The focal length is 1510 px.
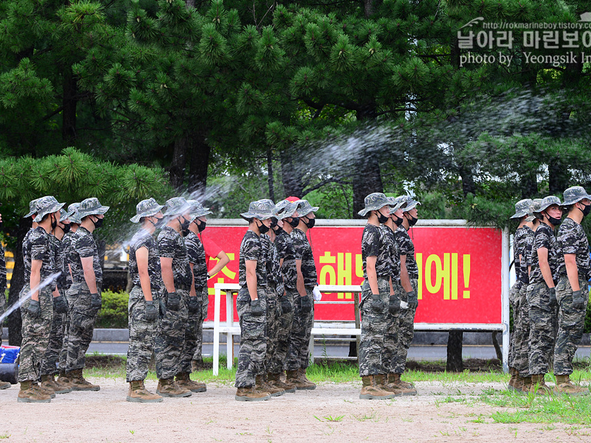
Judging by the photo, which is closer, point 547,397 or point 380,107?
point 547,397

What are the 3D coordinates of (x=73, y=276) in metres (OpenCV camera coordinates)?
(-2.91, 0.72, 19.78)

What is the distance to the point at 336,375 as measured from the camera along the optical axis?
2263cm

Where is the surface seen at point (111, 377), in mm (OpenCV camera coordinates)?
(-2843, 2408, 23318)

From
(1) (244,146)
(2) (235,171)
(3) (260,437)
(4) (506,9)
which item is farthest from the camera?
(2) (235,171)

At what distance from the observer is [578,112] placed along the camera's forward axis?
2384 centimetres

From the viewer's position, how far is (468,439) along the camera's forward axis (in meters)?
12.5

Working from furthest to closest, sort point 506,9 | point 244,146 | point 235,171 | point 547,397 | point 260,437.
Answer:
point 235,171 → point 244,146 → point 506,9 → point 547,397 → point 260,437

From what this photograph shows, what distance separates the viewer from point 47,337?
56.5 feet

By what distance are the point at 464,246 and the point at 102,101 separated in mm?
6538

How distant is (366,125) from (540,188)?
10.3 feet

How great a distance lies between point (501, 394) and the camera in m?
17.6

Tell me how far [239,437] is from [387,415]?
247 centimetres

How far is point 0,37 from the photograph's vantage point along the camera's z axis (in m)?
24.9

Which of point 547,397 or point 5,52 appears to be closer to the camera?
point 547,397

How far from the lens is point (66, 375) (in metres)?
19.8

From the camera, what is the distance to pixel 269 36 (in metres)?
23.4

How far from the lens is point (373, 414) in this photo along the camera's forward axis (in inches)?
589

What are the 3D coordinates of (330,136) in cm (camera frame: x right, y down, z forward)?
(55, -135, 2405)

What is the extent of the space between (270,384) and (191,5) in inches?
404

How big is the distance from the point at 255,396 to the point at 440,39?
9390 mm

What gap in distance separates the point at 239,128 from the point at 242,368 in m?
8.39

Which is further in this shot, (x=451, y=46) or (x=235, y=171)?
(x=235, y=171)
